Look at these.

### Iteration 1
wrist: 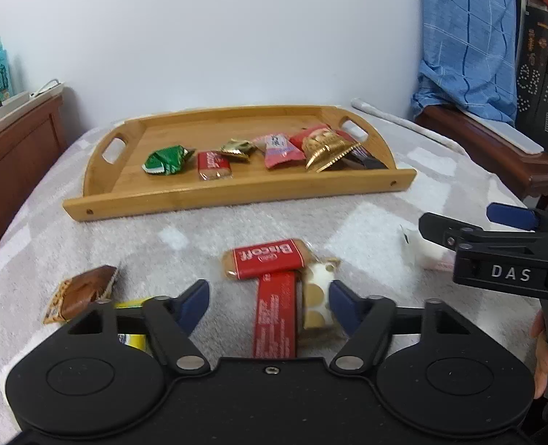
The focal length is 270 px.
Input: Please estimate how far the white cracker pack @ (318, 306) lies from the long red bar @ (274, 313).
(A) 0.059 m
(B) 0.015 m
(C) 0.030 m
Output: C

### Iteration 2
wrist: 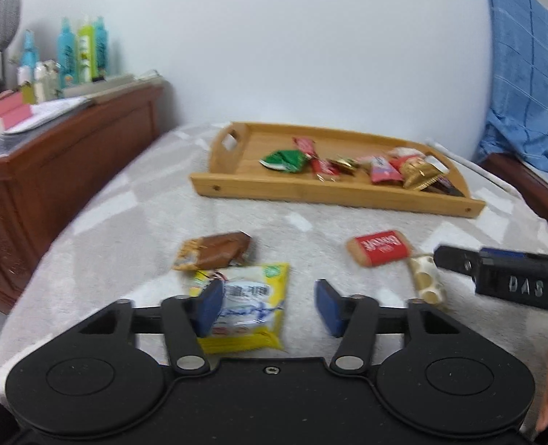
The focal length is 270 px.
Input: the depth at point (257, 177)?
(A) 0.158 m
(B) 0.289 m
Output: B
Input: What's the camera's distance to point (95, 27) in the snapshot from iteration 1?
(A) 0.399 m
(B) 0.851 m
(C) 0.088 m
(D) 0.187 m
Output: A

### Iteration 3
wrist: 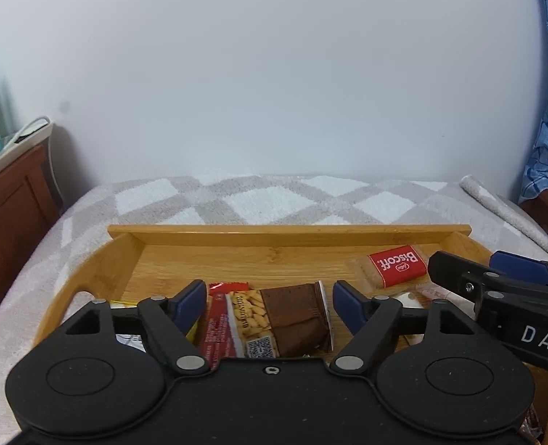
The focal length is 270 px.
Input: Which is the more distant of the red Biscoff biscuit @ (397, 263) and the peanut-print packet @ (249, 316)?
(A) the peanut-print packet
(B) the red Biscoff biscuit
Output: B
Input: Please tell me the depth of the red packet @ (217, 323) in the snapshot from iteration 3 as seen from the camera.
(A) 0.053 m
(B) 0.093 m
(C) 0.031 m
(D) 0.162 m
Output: D
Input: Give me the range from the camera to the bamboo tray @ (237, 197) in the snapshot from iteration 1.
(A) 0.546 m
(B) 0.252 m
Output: B
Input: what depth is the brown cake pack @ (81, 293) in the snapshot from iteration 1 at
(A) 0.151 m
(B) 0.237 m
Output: A
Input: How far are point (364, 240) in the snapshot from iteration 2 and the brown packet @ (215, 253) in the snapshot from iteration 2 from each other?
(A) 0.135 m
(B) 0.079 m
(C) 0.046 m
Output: A
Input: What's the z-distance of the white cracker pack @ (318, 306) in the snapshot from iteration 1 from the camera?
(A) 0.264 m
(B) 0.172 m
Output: B
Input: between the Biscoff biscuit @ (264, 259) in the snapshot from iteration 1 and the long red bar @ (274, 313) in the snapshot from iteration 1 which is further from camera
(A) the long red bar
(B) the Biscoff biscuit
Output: B
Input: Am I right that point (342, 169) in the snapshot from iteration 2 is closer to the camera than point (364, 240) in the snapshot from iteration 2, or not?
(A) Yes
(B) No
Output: B
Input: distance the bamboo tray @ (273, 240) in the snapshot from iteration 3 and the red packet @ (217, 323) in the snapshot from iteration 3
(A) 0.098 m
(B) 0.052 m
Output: A
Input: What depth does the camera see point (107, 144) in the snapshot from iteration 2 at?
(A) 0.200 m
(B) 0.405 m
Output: B
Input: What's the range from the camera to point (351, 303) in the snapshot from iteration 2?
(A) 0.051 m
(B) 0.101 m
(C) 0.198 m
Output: B
